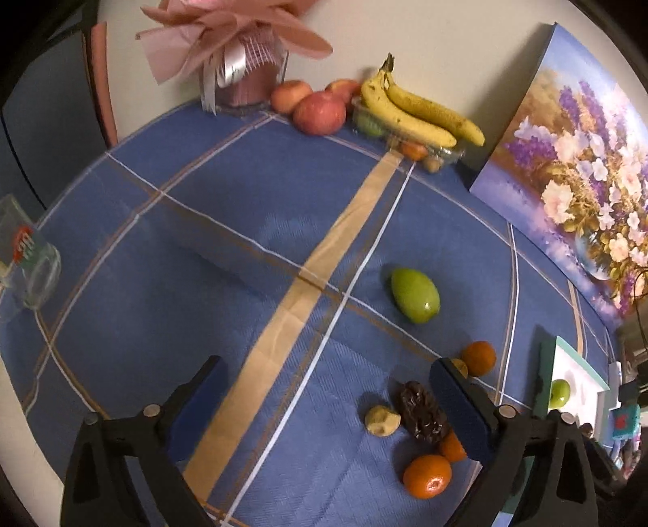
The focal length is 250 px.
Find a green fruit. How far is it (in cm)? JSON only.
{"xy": [415, 291], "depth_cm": 19.5}
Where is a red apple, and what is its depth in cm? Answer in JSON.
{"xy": [320, 114], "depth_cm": 28.6}
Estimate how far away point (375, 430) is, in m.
0.15
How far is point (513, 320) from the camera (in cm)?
24.1
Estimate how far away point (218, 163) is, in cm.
25.8
